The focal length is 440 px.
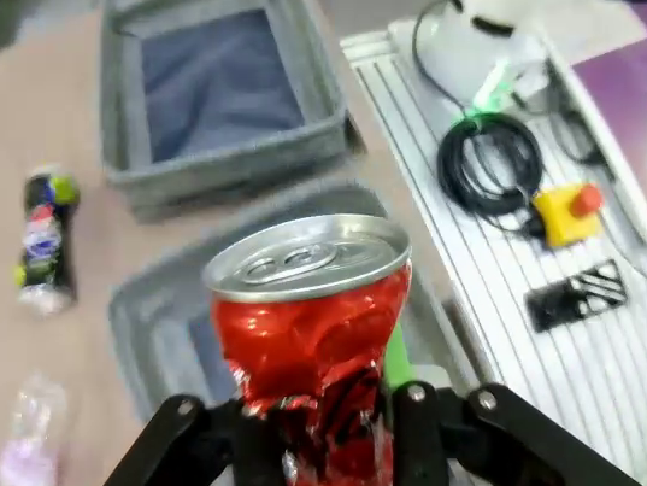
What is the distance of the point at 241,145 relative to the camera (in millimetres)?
343

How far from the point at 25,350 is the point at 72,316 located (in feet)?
0.224

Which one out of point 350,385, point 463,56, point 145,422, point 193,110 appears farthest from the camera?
point 463,56

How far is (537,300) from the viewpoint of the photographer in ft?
1.758

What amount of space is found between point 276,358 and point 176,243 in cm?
32.9

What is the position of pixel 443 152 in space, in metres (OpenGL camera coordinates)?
(0.166, 0.125, -0.580)

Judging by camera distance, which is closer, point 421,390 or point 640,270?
point 421,390

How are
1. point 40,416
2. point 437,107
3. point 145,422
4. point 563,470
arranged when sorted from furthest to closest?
point 437,107 > point 40,416 > point 145,422 > point 563,470

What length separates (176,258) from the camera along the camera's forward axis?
0.305m

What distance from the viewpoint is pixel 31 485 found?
0.297m

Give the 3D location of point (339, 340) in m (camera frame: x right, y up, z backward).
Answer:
(0.004, -0.023, -0.103)

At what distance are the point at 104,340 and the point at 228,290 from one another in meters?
0.334

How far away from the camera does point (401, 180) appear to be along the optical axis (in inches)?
17.20

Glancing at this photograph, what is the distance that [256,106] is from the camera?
0.448 meters

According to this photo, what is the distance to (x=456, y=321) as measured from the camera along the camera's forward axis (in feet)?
1.283

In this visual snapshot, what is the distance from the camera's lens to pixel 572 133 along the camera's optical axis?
620 mm

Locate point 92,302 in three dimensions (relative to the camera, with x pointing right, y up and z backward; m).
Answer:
(-0.225, -0.058, -0.382)

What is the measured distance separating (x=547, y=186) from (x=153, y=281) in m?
0.549

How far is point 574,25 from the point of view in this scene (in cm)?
61.6

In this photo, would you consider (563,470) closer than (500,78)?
Yes

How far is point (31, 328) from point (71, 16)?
1.804 m

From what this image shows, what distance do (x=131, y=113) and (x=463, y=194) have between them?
16.93 inches

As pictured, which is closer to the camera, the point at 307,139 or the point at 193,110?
the point at 307,139
